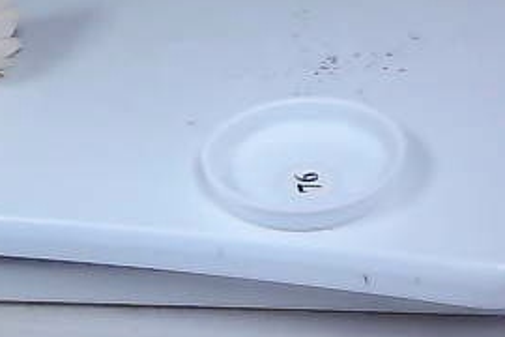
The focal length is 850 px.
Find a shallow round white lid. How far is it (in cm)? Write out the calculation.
Position in the image: (303, 161)
Opposite edges: (199, 164), (423, 164)
Size in the image = 423 - 199 = 224 px
Actual size ≈ 7.7 cm
Distance from the camera = focal length · actual size / size in the image = 850 · 7.7 / 224 = 29.2 cm
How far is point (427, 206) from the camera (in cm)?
27.3
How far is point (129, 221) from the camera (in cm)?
27.7
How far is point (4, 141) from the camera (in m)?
0.32
